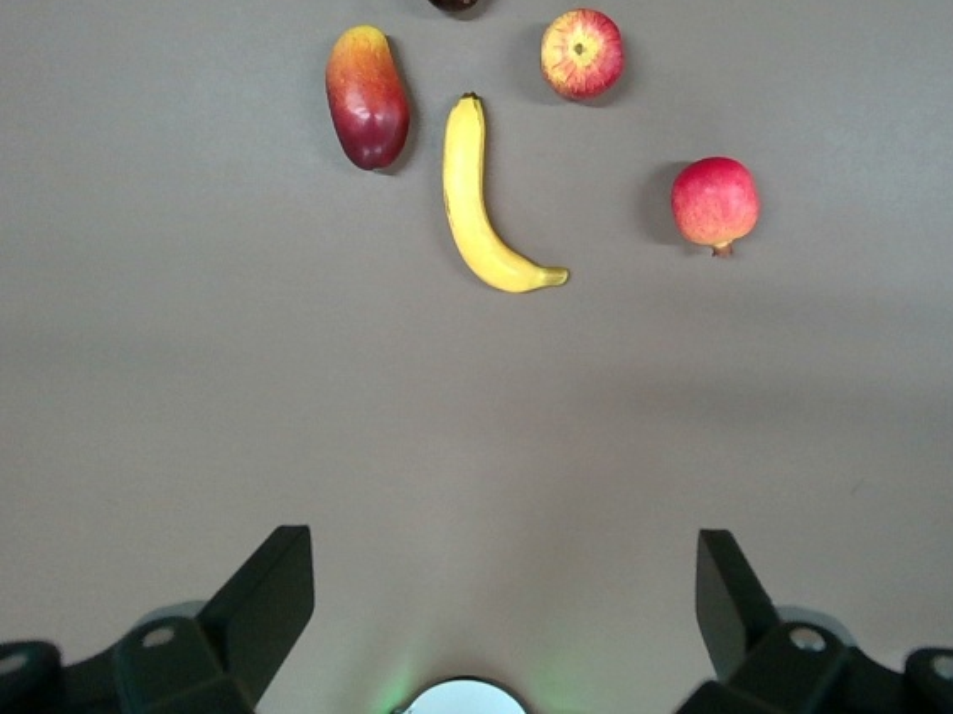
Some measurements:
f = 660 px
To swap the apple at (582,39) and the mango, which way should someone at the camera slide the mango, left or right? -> right
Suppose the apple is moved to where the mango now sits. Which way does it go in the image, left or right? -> left
